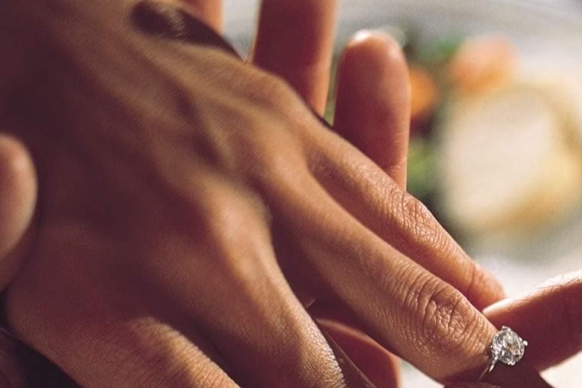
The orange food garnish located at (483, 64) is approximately 2.7 cm in width.
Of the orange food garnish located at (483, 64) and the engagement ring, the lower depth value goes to the engagement ring.
